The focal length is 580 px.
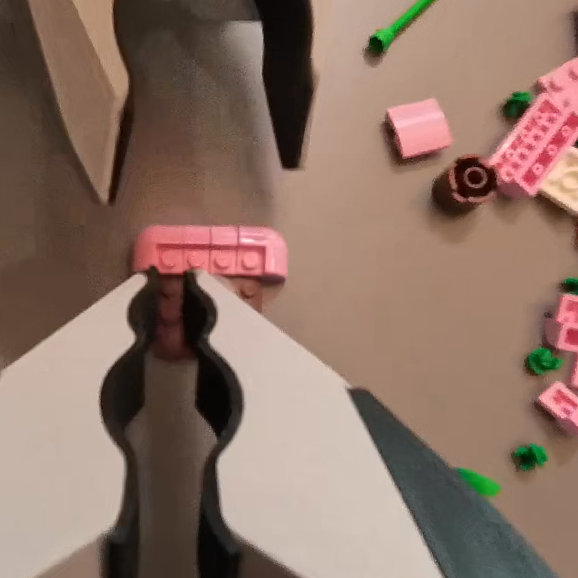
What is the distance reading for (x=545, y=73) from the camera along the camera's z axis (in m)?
0.22

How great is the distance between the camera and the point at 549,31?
22.2 centimetres

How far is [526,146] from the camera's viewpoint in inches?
8.04

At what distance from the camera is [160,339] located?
0.17m

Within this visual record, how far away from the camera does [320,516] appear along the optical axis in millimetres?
73

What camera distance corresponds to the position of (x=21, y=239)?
0.549 feet

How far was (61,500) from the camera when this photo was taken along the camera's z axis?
0.07 meters

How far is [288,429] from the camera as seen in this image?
86mm

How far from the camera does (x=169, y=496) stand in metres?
0.16
